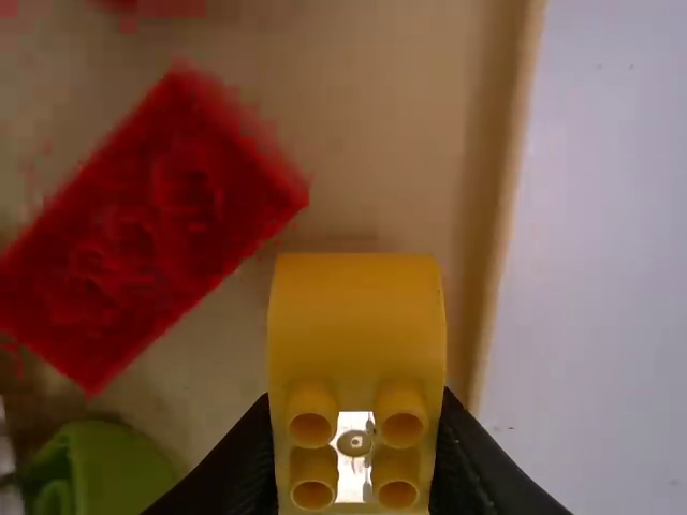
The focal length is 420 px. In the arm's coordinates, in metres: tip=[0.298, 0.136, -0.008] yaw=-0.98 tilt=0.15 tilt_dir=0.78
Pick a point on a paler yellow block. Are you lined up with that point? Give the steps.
Paler yellow block: at (356, 329)
Going straight down, the gripper lands at: (354, 413)
Error right in the image ~ 0.001 m
Error up in the image ~ 0.027 m
Image right, in the arm's axes = (cos(yaw), sin(yaw)) = (cos(-0.98), sin(-0.98)) = (0.557, -0.830)
Image up, in the arm's axes = (-sin(yaw), cos(yaw)) = (0.830, 0.557)
Move = error right * image right + error up * image up = 0.001 * (0.557, -0.830) + 0.027 * (0.830, 0.557) = (0.023, 0.014) m
New position = tip + move = (0.298, 0.136) + (0.023, 0.014) = (0.321, 0.150) m
Distance to move = sqrt(0.023**2 + 0.014**2) = 0.027 m
Lined up (within 0.02 m)? 0.027 >= 0.02, so no
